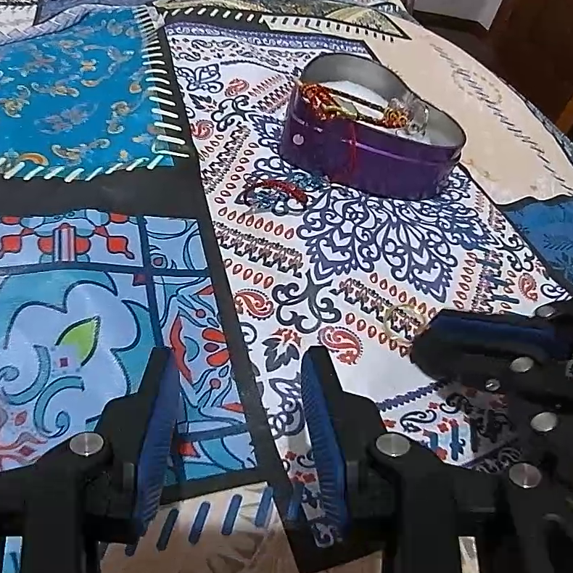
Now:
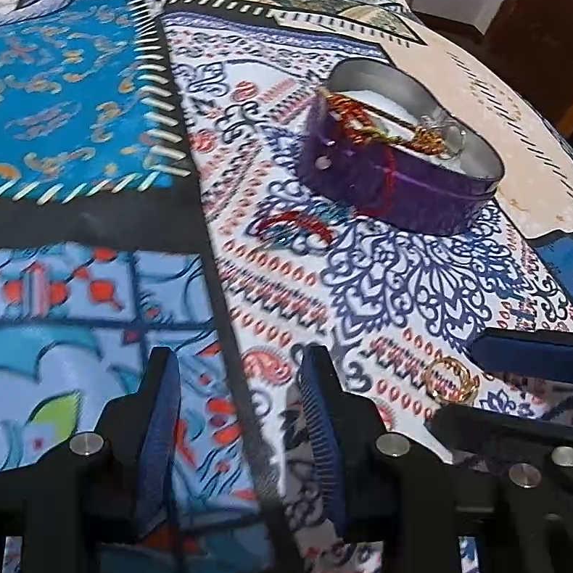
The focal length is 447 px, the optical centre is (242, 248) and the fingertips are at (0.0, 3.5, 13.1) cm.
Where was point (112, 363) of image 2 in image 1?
[124, 298]
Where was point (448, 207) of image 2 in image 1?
[413, 172]
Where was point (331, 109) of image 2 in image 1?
[302, 94]
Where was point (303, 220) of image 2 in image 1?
[283, 187]
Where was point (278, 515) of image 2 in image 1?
[261, 424]
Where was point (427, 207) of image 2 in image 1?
[392, 173]
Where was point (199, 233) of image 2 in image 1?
[198, 203]
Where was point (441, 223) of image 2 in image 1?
[408, 188]
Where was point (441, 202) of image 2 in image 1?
[405, 168]
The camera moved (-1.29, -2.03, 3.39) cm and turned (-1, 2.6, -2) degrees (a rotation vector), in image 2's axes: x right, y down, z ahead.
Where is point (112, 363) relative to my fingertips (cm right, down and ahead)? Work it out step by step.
In image 1: (124, 298)
Lens distortion: small
With the camera's turn undone = (124, 298) rotated by (1, -2.6, 2) degrees = (101, 286)
Disparity in y = 286 - 363 = -77 px
Pixels from centre = 286 - 248 = 38 px
Depth = (focal length × move down - pixels from centre × move ahead) / disparity = (447 × (-2.03) - 38 × 3.39) / (-77) = (-907.41 - 128.82) / (-77) = -1036.23 / (-77) = 13.5 cm
Right of the camera ≈ -4.2 cm
Down from the camera ≈ 3.7 cm
From the fingertips = (right, down, depth) - fingertips = (-4.2, 3.7, 13.5) - (0.0, 3.5, 13.1) = (-4.2, 0.2, 0.4) cm
Between the fingers? maybe
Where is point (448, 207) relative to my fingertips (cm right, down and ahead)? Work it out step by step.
In image 1: (413, 172)
Lens distortion: too large to triangulate
Depth by eye ≈ 17.8 cm
Right of the camera ≈ 8.9 cm
Down from the camera ≈ -1.8 cm
From the fingertips = (right, down, depth) - fingertips = (8.9, -1.8, 17.8) - (0.0, 3.5, 13.1) = (8.9, -5.3, 4.7) cm
Between the fingers? no
